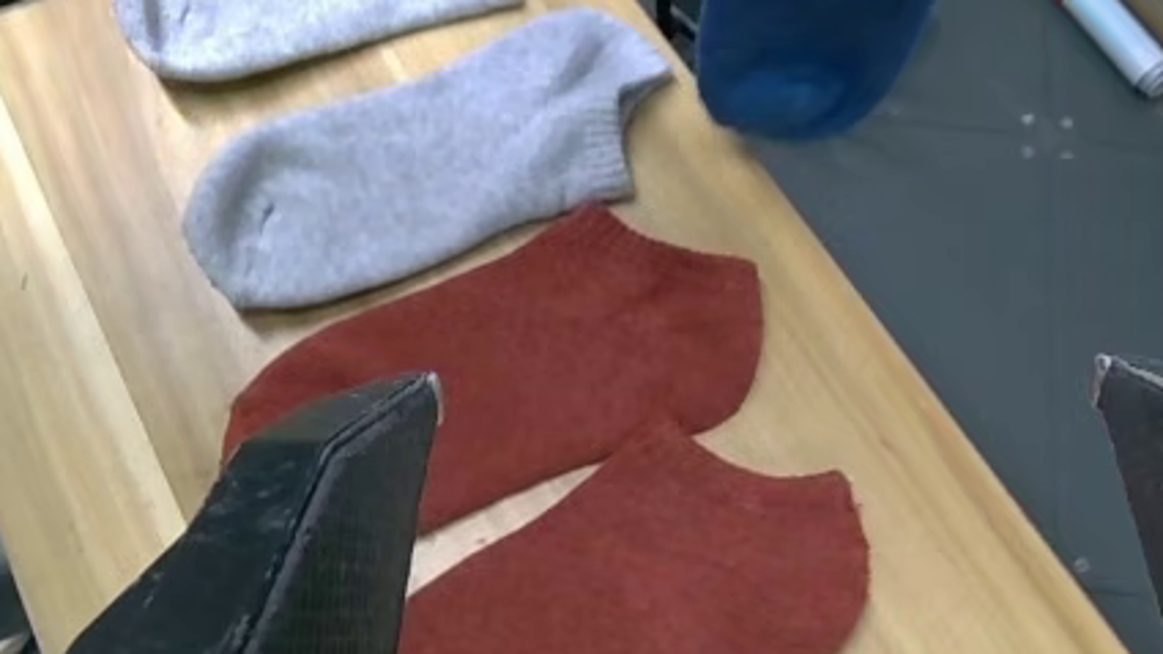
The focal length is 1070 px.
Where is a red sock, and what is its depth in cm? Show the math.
Pixel: (603, 329)
Endpoints: (459, 278), (534, 483)
Apparent span = √((534 - 459)² + (483 - 278)²) = 218 px
True span ≈ 8.0 cm
Depth = focal length · true span / apparent span = 1070 · 8.0 / 218 = 39.3 cm
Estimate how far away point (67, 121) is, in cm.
41.2
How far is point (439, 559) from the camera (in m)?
0.352
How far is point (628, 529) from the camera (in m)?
0.355
